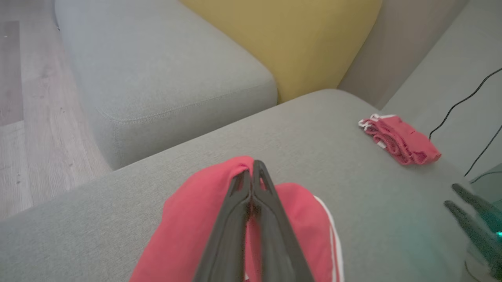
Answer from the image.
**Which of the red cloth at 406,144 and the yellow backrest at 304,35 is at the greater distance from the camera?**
The yellow backrest.

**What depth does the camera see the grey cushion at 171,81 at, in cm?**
Approximately 51.6 centimeters.

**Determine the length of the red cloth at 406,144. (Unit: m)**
Approximately 0.156 meters.

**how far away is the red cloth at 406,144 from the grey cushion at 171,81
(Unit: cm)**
Approximately 59.6 centimeters.

